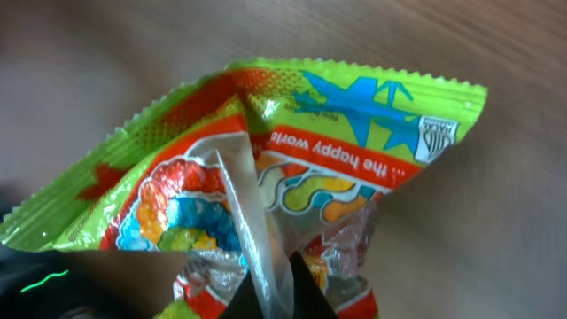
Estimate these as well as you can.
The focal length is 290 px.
viewer distance to the candy bag seen at (151, 193)	92 mm
claw alignment to the candy bag seen at (151, 193)	left: 41 mm / up: 23 mm
